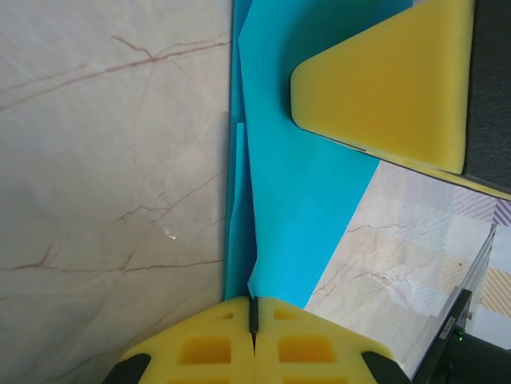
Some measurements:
Question: I need to center on the paper seen at (299,197). Shift left or right?
Answer: right

Question: What is the depth gap between the gripper fingertips and the paper seen at (299,197), along the approach direction only?
Answer: 2.1 centimeters

